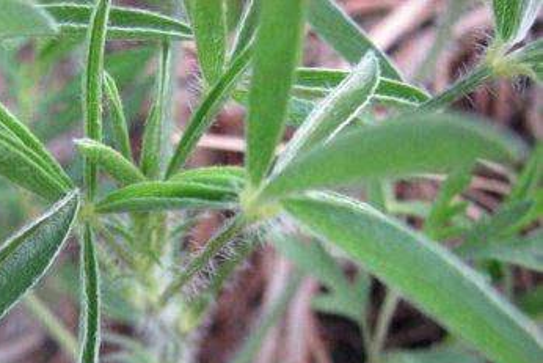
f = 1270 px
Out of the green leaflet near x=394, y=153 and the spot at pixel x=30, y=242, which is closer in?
the green leaflet near x=394, y=153
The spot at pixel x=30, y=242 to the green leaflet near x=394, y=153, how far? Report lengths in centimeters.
about 8 cm
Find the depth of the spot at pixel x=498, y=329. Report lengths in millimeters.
about 187 mm
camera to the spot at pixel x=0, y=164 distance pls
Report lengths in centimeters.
about 23 cm
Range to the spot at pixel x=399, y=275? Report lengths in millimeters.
about 195 mm
